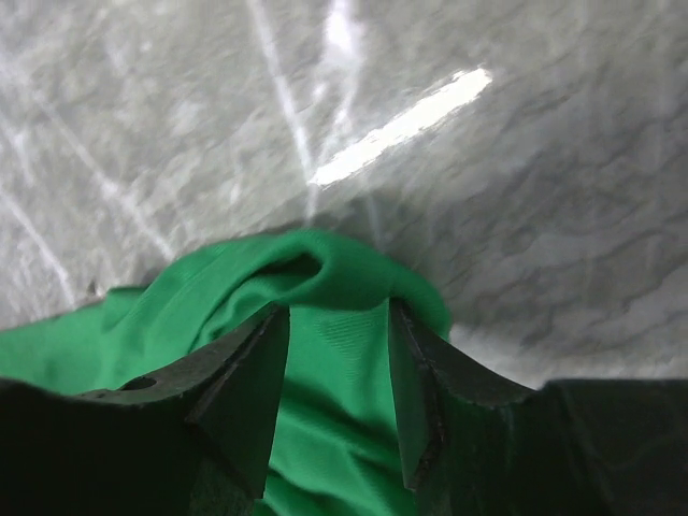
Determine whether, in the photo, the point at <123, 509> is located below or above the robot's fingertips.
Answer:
below
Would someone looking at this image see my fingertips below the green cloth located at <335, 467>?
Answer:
no
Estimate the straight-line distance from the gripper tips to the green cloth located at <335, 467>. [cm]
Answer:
8.5
